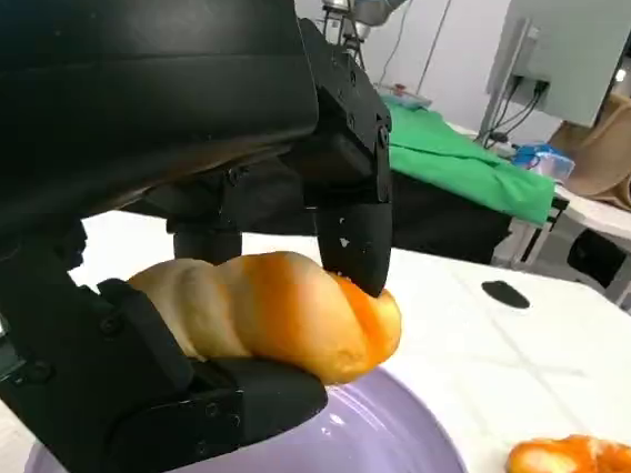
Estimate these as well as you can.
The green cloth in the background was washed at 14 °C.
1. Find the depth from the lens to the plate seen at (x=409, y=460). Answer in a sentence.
It's 0.8 ft away.
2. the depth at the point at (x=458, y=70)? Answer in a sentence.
I'd say 6.4 ft.
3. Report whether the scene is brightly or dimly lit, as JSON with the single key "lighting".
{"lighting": "bright"}
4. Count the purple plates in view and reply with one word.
One
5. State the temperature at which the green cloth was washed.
14 °C
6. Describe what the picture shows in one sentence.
A black robotic gripper holds a twisted, bread-like item above a light purple plate on a white table, with a green cloth and other equipment in the background.
